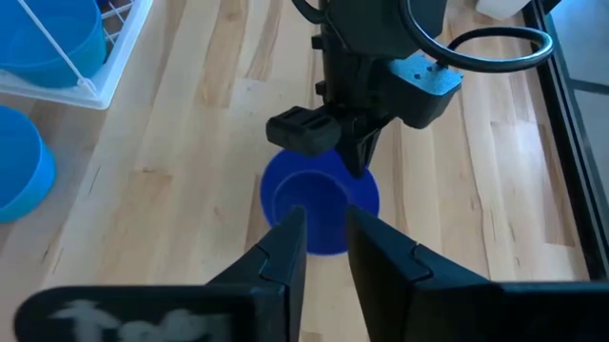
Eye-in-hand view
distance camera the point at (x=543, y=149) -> 420 mm
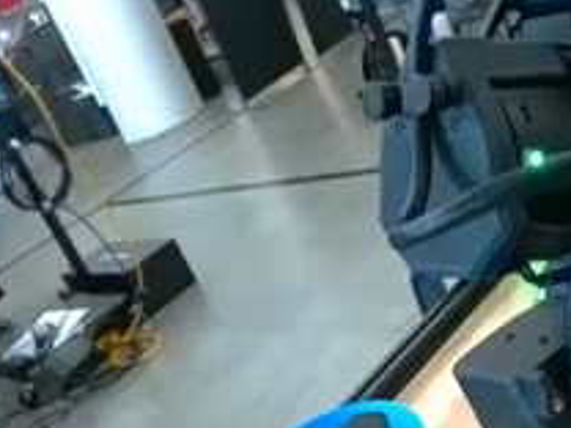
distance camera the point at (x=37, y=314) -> 3672 mm
